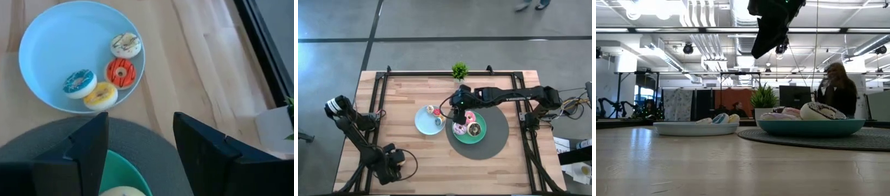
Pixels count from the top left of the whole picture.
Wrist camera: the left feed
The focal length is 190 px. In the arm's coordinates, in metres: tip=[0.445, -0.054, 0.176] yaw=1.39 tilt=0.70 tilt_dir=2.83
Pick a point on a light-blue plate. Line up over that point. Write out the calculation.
Light-blue plate: pixel (52, 44)
Where the gripper would land: (120, 142)
Offset right in the picture ≈ -0.112 m
Offset up in the picture ≈ 0.148 m
Picture right, in the arm's axes = (cos(yaw), sin(yaw)) = (cos(1.39), sin(1.39)) = (0.180, 0.984)
Picture up, in the arm's axes = (-sin(yaw), cos(yaw)) = (-0.984, 0.180)
Move = offset right * picture right + offset up * picture up = -0.112 * (0.180, 0.984) + 0.148 * (-0.984, 0.180) = (-0.166, -0.084) m
New position = tip + move = (0.445, -0.054) + (-0.166, -0.084) = (0.279, -0.138) m
Distance to move = sqrt((-0.166)^2 + (-0.084)^2) = 0.186 m
Lined up before moving (within 0.02 m)? 0.186 >= 0.02, so no
